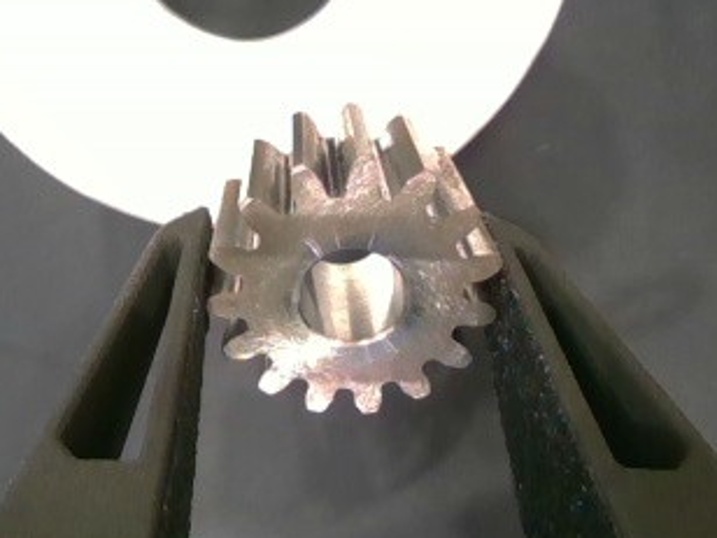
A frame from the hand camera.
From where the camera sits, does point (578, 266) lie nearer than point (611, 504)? Nope
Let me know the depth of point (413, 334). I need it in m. 0.112 m
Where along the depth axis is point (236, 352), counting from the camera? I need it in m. 0.111 m
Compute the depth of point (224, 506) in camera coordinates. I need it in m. 0.217 m
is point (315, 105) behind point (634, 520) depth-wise Yep
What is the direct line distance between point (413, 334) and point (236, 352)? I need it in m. 0.026 m
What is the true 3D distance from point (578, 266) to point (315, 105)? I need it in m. 0.081 m
